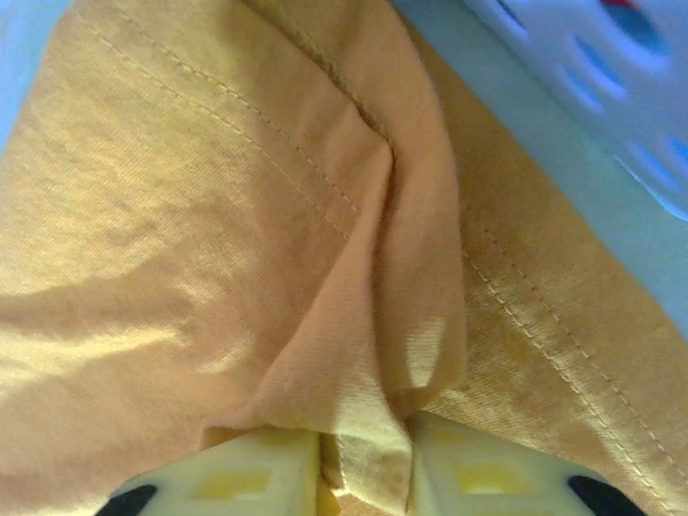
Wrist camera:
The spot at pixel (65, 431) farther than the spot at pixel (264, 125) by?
Roughly 4.0 cm.
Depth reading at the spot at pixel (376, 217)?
Roughly 8.5 cm.
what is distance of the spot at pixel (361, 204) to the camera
Roughly 9.0 cm.
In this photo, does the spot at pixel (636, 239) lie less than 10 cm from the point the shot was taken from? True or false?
True.
